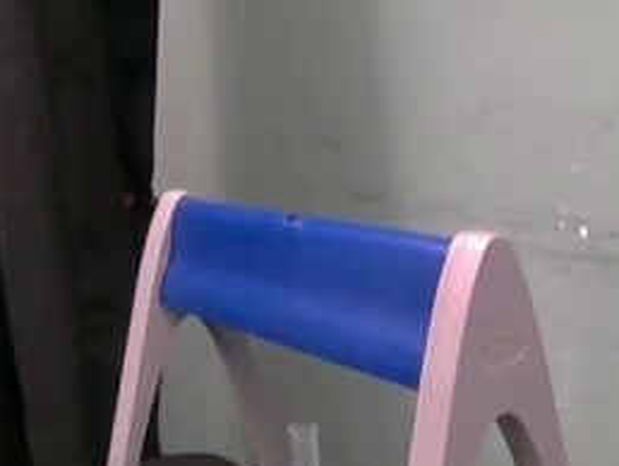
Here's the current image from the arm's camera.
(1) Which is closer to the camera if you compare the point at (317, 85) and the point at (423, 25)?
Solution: The point at (423, 25).
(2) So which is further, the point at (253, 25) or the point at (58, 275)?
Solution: The point at (253, 25).
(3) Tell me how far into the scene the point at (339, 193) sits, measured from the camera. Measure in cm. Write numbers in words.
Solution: One hundred thirteen centimetres.
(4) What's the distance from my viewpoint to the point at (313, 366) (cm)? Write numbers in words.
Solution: One hundred twenty-five centimetres.
